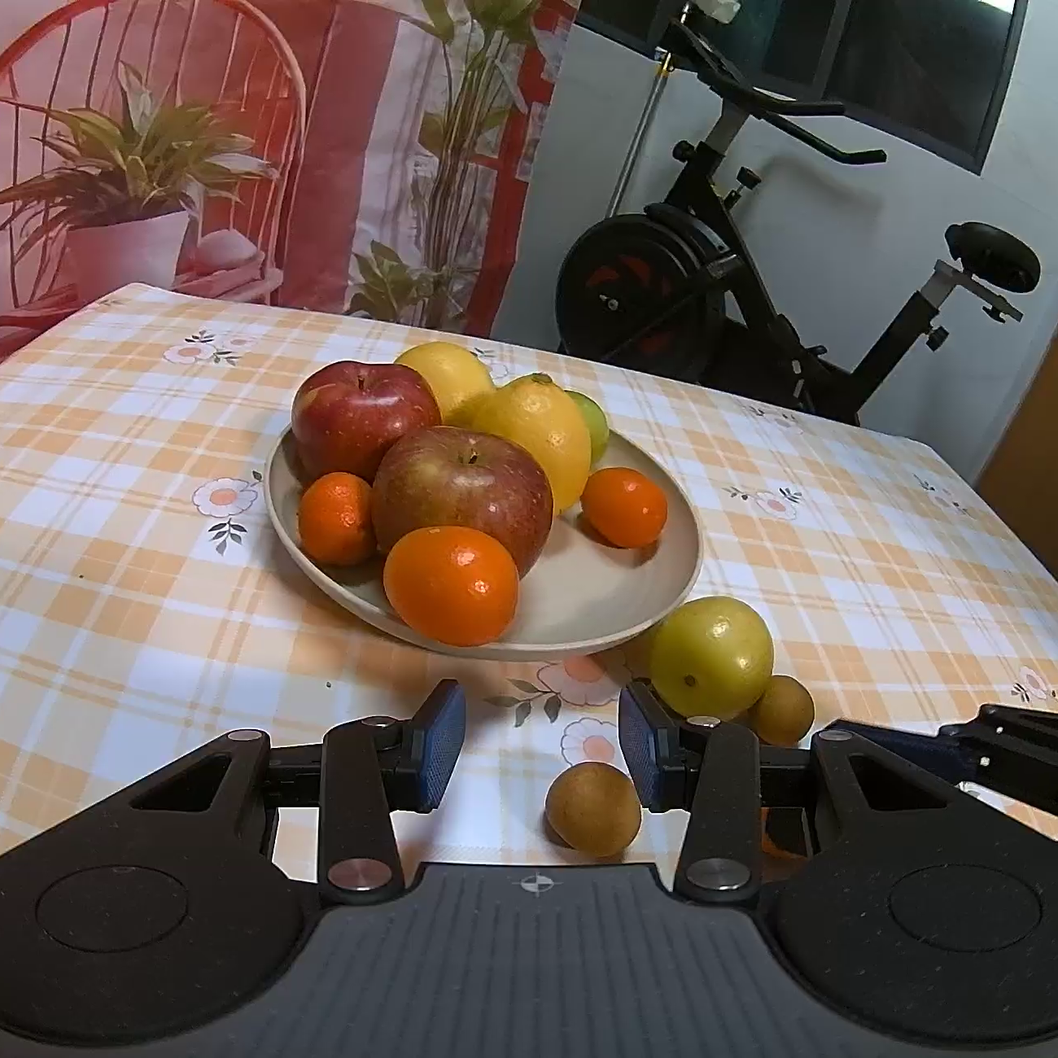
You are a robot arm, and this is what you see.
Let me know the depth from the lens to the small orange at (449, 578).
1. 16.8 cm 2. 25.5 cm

1.

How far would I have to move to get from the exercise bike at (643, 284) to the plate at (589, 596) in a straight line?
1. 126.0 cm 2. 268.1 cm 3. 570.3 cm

1.

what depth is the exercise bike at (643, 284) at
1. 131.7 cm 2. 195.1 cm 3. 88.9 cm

1.

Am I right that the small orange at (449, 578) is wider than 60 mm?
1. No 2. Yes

1.

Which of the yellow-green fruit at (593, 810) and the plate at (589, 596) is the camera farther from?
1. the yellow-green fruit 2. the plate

2.

